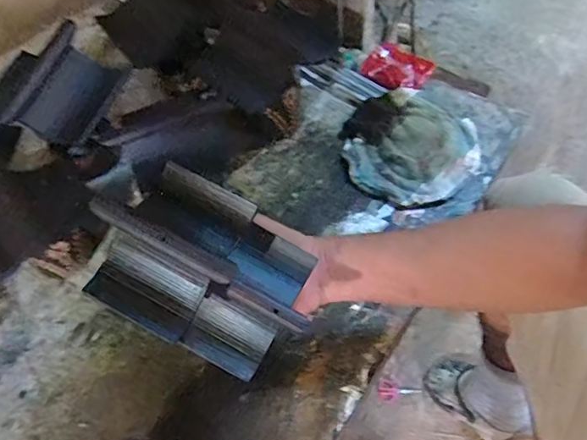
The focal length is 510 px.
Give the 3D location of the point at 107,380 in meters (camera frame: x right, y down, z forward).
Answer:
(-0.194, 0.168, 0.520)

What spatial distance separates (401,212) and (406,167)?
0.06 meters

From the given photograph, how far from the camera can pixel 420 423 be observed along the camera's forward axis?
970mm

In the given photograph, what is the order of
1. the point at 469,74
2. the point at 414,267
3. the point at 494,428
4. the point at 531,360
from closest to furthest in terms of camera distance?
the point at 414,267 → the point at 531,360 → the point at 494,428 → the point at 469,74

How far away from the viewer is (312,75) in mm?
729

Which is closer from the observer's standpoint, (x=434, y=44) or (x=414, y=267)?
(x=414, y=267)

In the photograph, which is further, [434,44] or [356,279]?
[434,44]

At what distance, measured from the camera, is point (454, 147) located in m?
0.63

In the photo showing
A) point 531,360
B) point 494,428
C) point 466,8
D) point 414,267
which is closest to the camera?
point 414,267

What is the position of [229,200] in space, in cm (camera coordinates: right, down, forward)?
(-4.5, -1.2, 36.0)

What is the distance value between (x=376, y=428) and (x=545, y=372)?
1.732 feet

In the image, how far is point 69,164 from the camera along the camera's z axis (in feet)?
2.10

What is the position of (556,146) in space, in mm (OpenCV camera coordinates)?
(564, -154, 1084)

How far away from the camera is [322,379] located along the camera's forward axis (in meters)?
0.50

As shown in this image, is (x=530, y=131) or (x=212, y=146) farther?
(x=530, y=131)

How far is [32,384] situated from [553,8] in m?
1.20

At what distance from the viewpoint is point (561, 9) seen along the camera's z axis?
3.653 feet

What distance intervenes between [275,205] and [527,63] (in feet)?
2.39

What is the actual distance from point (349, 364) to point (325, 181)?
0.23 meters

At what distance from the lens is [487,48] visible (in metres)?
1.06

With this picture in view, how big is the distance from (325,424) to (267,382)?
0.07 metres

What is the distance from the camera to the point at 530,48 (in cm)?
106.5

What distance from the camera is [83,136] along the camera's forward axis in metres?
0.65
